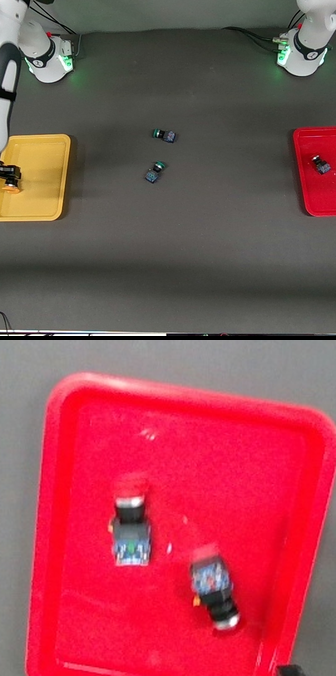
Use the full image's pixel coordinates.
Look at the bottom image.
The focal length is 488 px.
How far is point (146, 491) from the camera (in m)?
0.48
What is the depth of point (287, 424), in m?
0.44
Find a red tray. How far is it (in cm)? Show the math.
Location: (174, 448)
Edge pixels: (35, 530), (311, 575)
Span in pixels = √((311 - 35)² + (575 - 530)²) = 280 px
Actual span ≈ 26.9 cm
Depth = focal length · actual span / span in pixels = 488 · 26.9 / 280 = 46.9 cm
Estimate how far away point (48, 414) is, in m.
0.44
